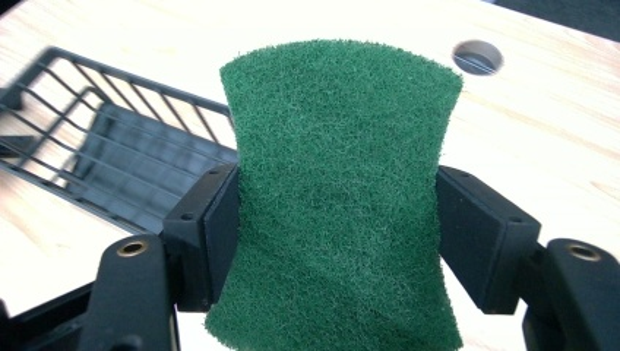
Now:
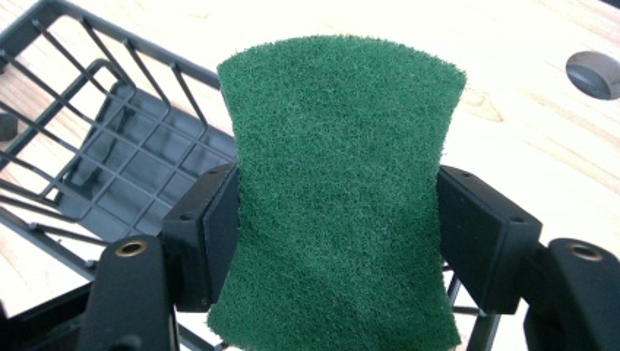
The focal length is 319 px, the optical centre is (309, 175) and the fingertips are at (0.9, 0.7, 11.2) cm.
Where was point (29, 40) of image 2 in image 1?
[35, 75]
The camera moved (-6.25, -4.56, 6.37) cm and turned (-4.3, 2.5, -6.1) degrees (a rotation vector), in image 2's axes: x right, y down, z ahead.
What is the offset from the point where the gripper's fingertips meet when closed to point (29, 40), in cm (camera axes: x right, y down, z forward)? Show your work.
Match in image 1: (35, 75)
Lens distortion: small
Corrected for the turn = (35, 75) rotated by (4.3, -2.5, 6.1) degrees = (15, 12)
Parallax in y = 12 − 40 = -28 px
Pixels from centre = 12 − 175 = -163 px
Depth = (focal length × move down − pixels from centre × move ahead) / parallax = (319 × (-4.56) − (-163) × 6.37) / (-28) = (-1454.64 − (-1038.31)) / (-28) = -416.33 / (-28) = 14.9 cm
Right of the camera = (x − centre x) × depth / focal length = (29 − 309) × 14.9 / 319 = -13.1 cm
Down from the camera = (y − centre y) × depth / focal length = (40 − 175) × 14.9 / 319 = -6.3 cm
From the fingertips = (right, down, depth) − fingertips = (-13.1, -6.3, 14.9) − (0.9, 0.7, 11.2) = (-14.0, -7.0, 3.7) cm
Between the fingers? no
